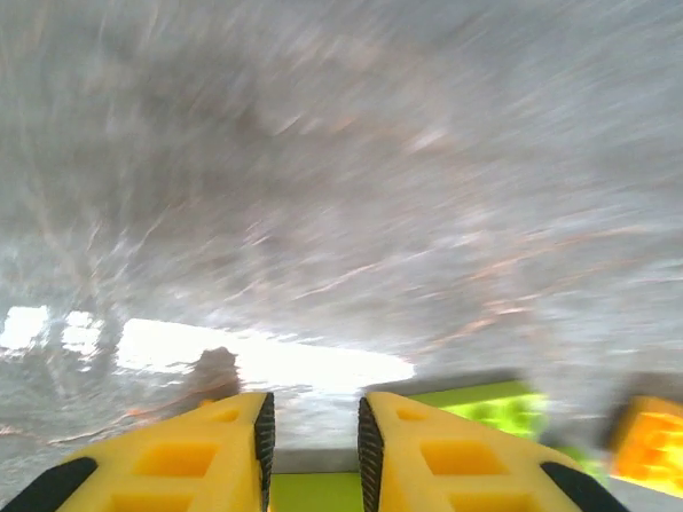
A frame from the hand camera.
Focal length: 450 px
If the orange lego seen at (649, 439) drifted to the right in the image and the small green brick seen at (505, 406) didn't move, would the two get closer horizontally?
no
Someone who gets it right says the small green brick seen at (505, 406) is on which side of the gripper in the camera view, left or right?
right
To widen the gap between the orange lego seen at (649, 439) and the lime green lego seen at (330, 496) by moving only the lime green lego seen at (330, 496), should it be shoved right or left in the image?
left
